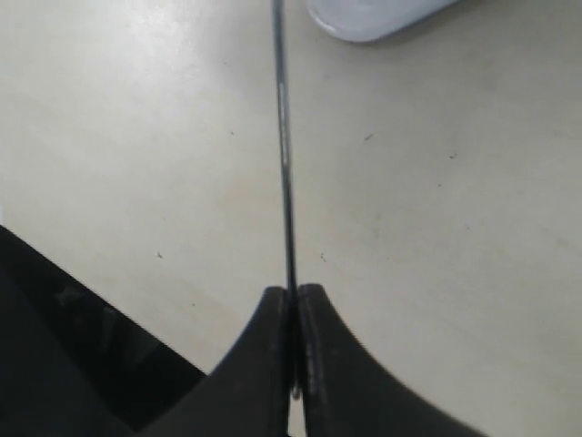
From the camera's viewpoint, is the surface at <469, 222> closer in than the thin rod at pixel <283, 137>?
Yes
